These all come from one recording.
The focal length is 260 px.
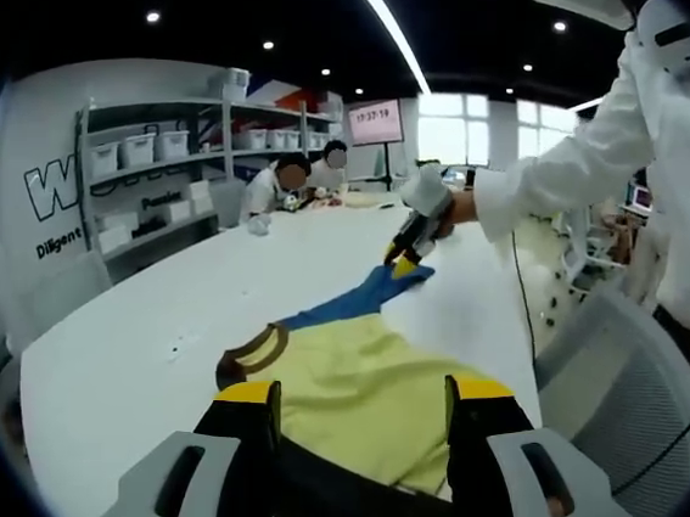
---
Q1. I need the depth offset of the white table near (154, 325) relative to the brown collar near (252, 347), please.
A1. 0.07 m

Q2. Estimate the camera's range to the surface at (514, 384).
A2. 0.27 m

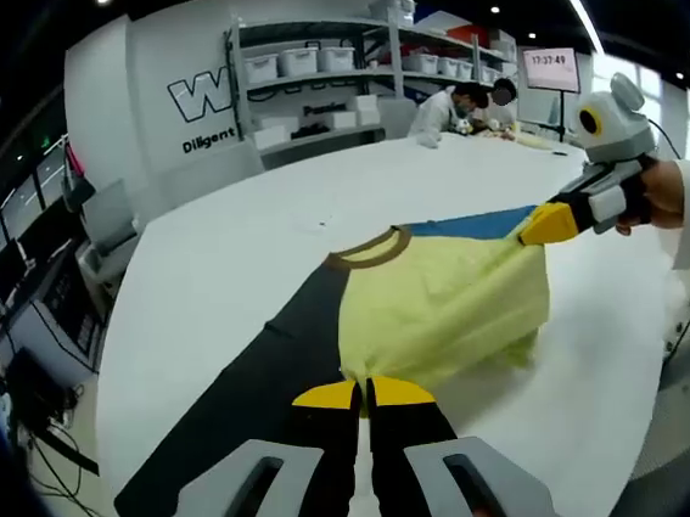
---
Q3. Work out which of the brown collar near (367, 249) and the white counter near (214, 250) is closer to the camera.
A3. The brown collar

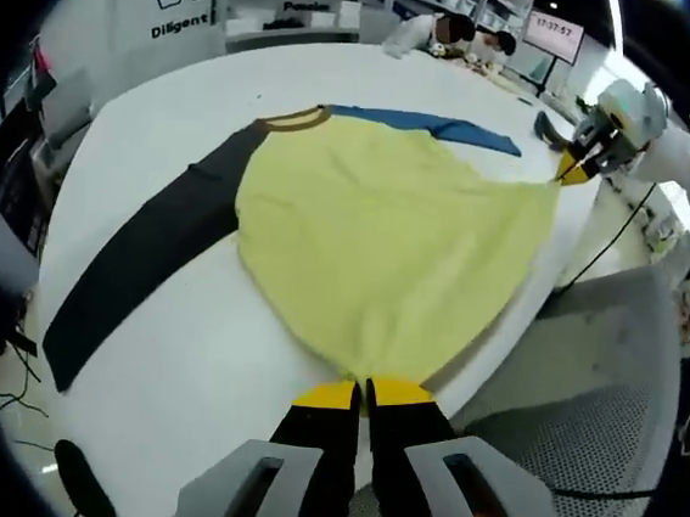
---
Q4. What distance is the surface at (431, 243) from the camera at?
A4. 0.25 m

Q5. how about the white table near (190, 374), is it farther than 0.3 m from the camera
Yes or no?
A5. No

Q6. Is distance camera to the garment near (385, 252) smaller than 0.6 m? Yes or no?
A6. Yes

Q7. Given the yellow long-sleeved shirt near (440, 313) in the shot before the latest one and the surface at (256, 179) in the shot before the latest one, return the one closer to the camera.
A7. The yellow long-sleeved shirt near (440, 313) in the shot before the latest one

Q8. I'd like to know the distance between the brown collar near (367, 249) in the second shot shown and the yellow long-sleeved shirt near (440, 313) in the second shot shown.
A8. 0.25 m

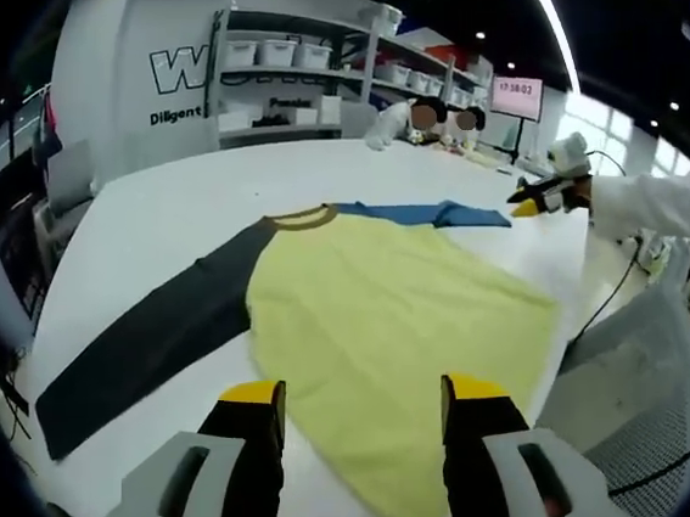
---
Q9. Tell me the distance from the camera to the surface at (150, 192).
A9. 0.53 m

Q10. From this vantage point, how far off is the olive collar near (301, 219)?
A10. 0.43 m

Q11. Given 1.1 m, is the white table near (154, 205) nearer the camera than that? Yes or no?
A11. Yes

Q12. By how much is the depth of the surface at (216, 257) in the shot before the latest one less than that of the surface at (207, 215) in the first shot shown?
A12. 1.91 m

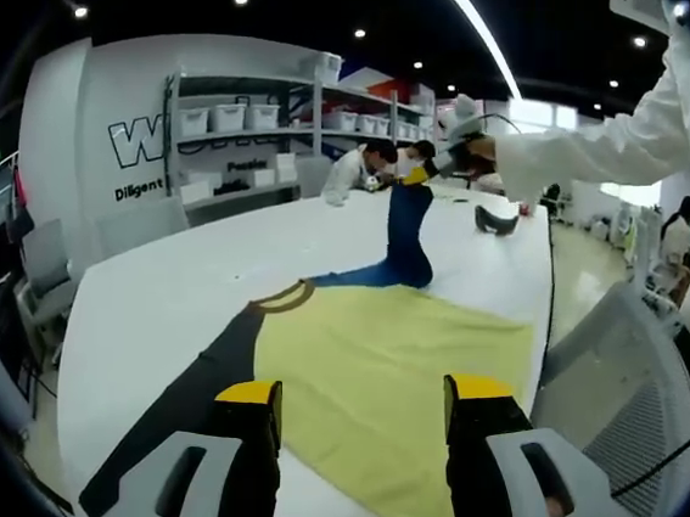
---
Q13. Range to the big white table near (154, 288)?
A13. 0.49 m

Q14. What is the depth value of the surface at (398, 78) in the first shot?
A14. 4.31 m

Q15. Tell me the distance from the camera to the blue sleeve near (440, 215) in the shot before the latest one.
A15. 0.49 m

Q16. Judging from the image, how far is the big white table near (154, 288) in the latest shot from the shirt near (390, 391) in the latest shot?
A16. 0.56 m

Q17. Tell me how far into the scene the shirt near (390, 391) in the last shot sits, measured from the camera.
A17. 0.27 m

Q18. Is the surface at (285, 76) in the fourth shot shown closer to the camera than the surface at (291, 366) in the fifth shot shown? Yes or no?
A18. No

